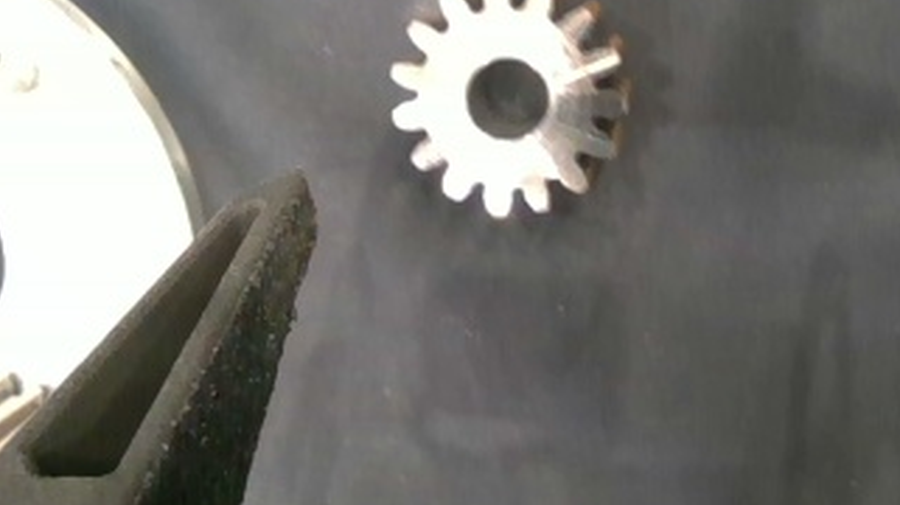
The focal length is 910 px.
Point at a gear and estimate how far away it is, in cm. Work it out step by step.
Pixel: (514, 108)
Edge pixels: (413, 96), (626, 96)
Apparent size = 626 − 413 = 213 px
Real size ≈ 4.0 cm
Distance = focal length × real size / apparent size = 910 × 4.0 / 213 = 17.1 cm
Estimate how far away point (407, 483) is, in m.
0.218
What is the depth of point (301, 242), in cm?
12.4
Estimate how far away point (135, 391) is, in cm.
8.9
